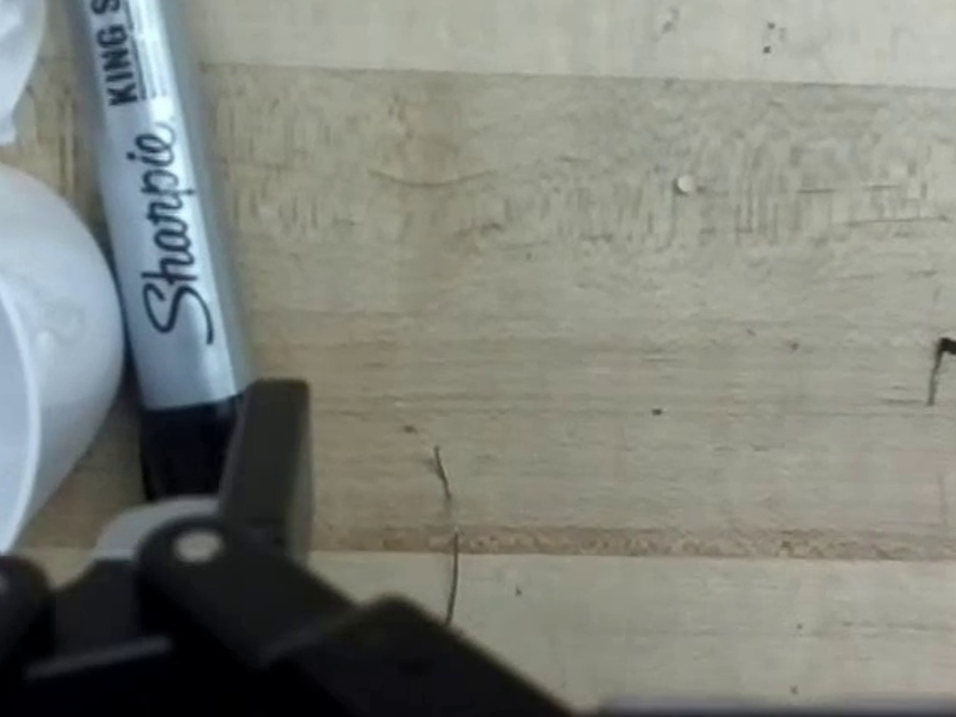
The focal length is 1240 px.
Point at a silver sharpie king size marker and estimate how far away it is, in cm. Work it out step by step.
Position in the image: (156, 156)
Edges: (99, 197), (216, 177)
Size in pixels = √((216 - 99)² + (197 - 177)²) = 119 px
Actual size ≈ 2.0 cm
Depth = focal length · actual size / size in pixels = 1240 · 2.0 / 119 = 20.8 cm
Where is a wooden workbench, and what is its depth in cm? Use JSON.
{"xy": [680, 280], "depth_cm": 23.9}
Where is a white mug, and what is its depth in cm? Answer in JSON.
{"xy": [60, 341], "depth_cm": 17.6}
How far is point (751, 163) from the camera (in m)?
0.24
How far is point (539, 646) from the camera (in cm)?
24.6
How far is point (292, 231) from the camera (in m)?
0.23
